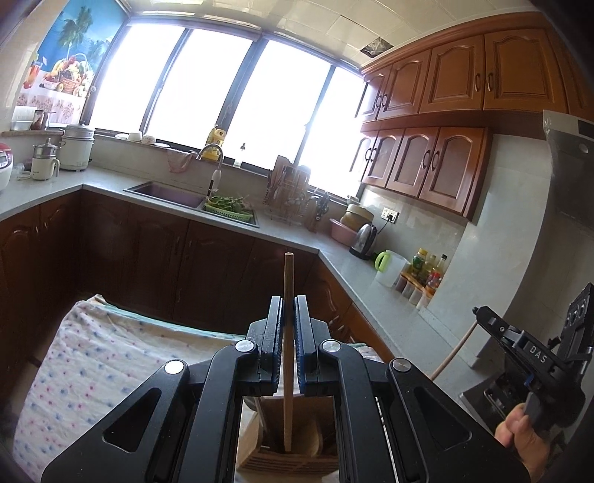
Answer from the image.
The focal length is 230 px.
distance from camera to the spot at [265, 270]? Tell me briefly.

The estimated depth of the spot at [265, 270] from the camera is 125.8 centimeters.

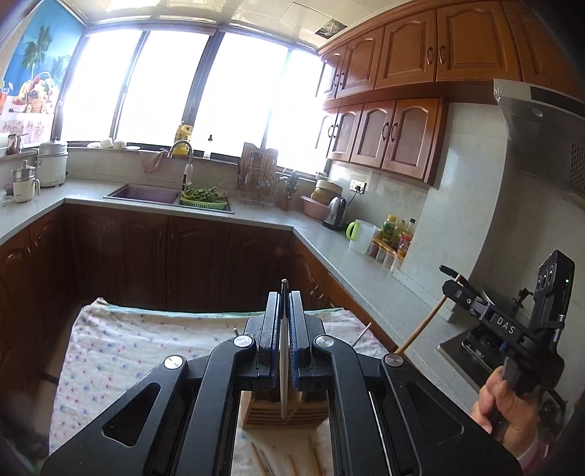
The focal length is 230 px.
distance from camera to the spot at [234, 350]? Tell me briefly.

The estimated depth of the spot at [234, 350] from the camera is 7.0 centimeters.

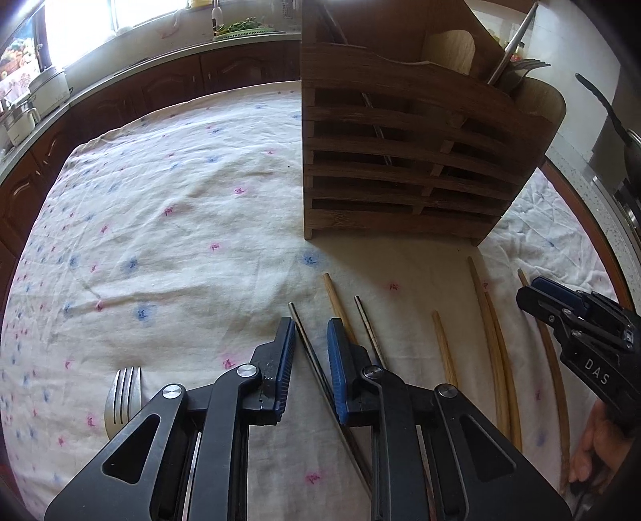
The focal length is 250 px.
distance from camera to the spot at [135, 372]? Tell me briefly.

The estimated depth of the spot at [135, 372] from the camera is 10.5 centimeters.

